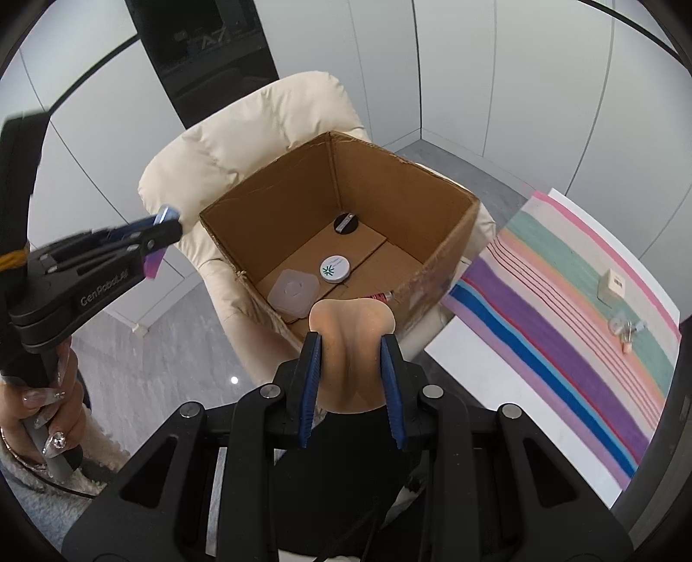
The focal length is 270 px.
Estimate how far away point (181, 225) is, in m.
0.170
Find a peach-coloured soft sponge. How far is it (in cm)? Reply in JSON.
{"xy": [348, 320], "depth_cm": 12.9}
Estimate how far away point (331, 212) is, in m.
0.571
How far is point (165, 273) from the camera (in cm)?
96.1
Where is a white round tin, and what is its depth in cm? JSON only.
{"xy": [334, 269], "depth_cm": 49.7}
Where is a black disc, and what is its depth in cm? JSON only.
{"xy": [345, 224], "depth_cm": 55.8}
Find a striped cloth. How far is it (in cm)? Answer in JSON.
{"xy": [562, 329], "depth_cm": 34.1}
